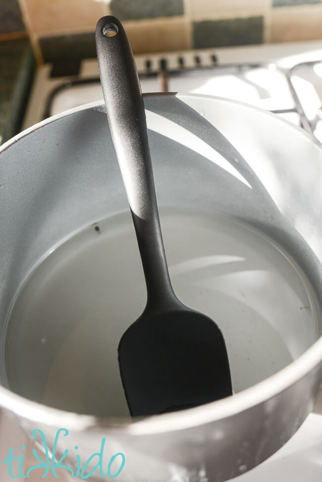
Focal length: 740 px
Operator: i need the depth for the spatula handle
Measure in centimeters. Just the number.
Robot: 43.8
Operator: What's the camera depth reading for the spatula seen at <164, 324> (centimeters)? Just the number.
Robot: 45.5
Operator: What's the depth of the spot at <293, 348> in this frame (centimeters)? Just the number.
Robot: 46.3
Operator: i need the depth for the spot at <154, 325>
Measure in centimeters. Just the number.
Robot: 45.6
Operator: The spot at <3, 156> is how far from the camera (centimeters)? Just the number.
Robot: 44.1
